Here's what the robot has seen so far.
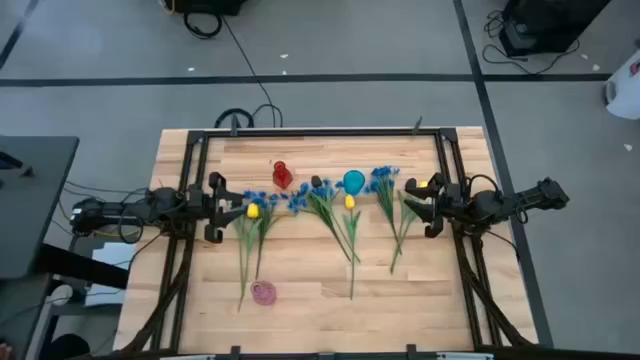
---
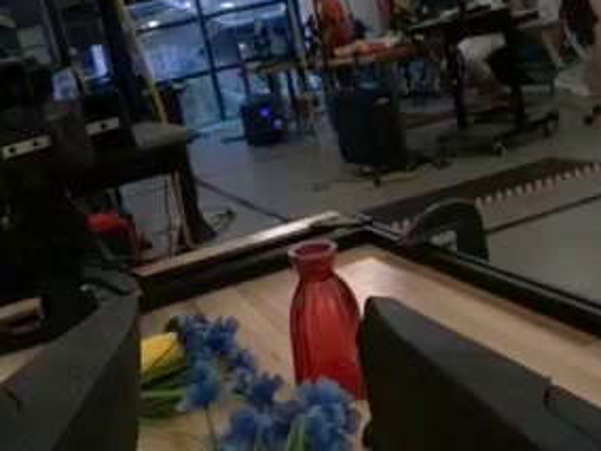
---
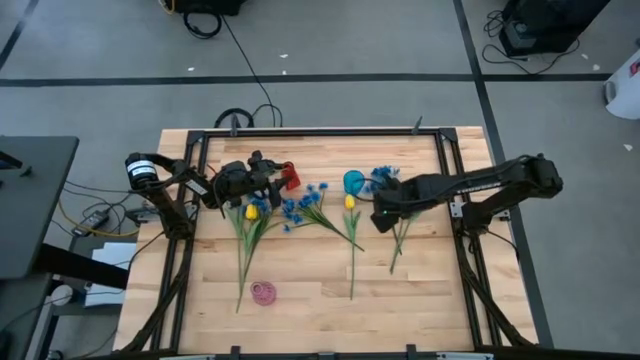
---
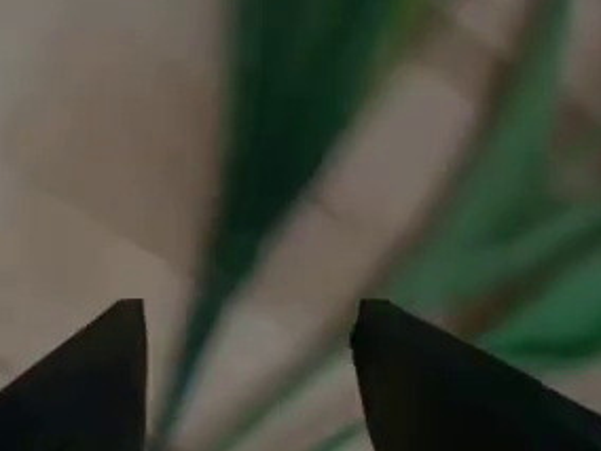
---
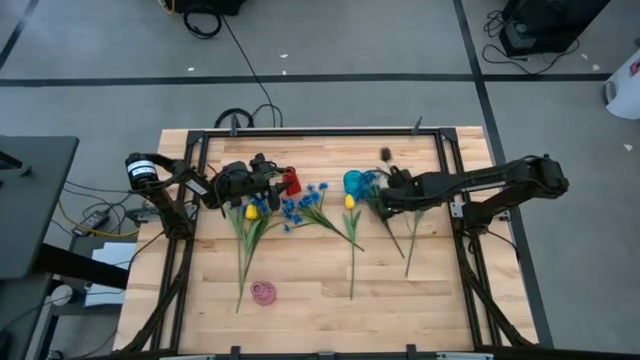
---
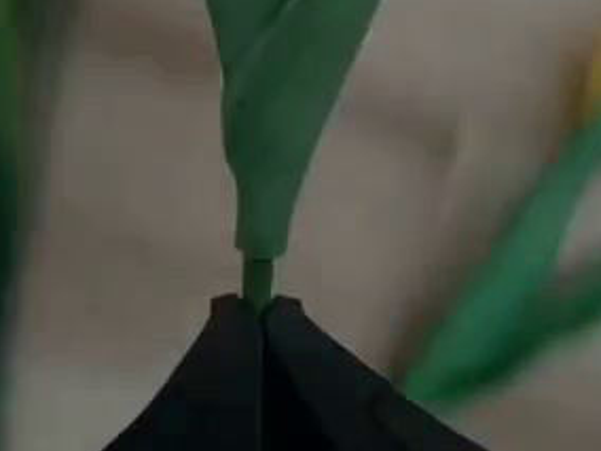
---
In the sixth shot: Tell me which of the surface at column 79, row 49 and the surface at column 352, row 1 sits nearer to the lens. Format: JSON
{"value": "surface at column 352, row 1"}
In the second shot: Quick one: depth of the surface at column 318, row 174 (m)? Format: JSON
{"value_m": 4.96}
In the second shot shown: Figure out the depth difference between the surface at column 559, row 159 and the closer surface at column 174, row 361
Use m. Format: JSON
{"value_m": 3.62}
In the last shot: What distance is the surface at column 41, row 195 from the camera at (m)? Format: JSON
{"value_m": 0.16}
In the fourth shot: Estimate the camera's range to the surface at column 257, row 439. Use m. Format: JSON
{"value_m": 0.19}
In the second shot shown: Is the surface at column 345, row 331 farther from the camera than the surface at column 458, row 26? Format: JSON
{"value": false}
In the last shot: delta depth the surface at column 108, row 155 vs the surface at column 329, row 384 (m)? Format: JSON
{"value_m": 0.09}
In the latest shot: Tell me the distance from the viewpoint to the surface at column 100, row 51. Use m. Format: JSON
{"value_m": 0.16}
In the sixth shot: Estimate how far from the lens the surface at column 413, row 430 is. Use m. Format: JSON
{"value_m": 0.07}
